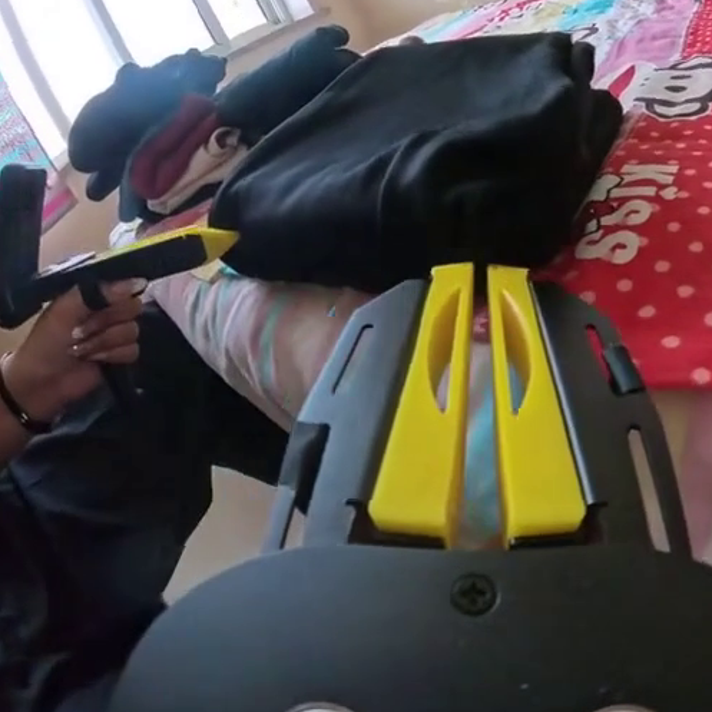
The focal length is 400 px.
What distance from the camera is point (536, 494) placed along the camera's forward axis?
62mm

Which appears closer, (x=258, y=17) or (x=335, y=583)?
(x=335, y=583)

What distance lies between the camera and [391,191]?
0.592 ft

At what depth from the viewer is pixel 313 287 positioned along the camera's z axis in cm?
29.2

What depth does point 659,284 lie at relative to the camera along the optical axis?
0.140m

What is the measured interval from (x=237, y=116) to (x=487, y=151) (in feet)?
2.078

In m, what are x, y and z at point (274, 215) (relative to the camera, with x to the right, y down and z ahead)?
(-0.056, -0.088, 0.253)

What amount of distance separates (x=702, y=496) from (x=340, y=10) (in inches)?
88.83

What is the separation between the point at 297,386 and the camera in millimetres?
282

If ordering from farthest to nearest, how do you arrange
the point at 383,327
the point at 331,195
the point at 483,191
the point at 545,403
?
1. the point at 331,195
2. the point at 483,191
3. the point at 383,327
4. the point at 545,403

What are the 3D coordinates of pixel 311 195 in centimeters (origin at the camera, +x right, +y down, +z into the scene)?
(-2.9, -9.2, 22.8)

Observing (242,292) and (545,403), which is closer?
(545,403)

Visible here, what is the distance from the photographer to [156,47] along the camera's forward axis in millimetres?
1350

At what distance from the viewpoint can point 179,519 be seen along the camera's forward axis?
0.452 metres

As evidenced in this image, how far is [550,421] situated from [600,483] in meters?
0.016

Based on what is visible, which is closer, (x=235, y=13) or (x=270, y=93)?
(x=270, y=93)

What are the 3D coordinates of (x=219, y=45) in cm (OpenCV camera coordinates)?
(-72.1, -133.4, 147.3)

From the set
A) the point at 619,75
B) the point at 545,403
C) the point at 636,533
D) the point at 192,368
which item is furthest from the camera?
the point at 192,368

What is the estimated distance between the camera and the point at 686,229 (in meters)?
0.145

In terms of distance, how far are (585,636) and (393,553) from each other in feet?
0.093

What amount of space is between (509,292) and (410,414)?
45 mm

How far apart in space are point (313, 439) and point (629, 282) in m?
0.155

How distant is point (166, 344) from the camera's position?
0.520m
